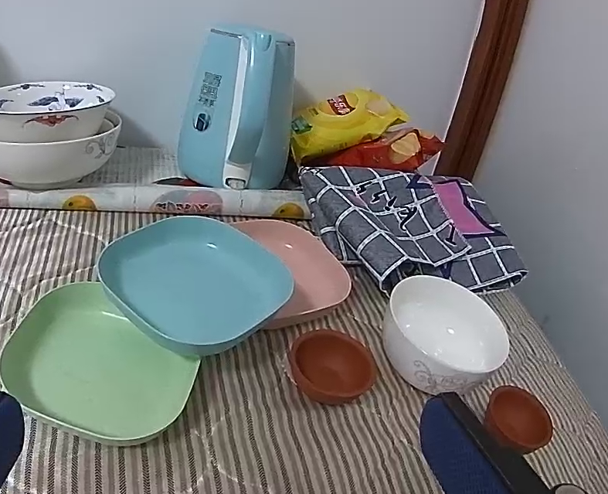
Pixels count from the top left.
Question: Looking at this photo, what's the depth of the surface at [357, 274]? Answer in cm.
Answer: Approximately 53.5 centimeters.

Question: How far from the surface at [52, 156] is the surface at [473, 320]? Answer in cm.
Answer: Approximately 46.9 centimeters.

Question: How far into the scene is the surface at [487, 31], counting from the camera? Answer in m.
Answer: Approximately 0.727 meters.

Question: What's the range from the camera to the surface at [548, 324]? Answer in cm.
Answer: Approximately 67.4 centimeters.

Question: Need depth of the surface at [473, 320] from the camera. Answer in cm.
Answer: Approximately 44.6 centimeters.

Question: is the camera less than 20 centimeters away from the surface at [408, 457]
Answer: No.

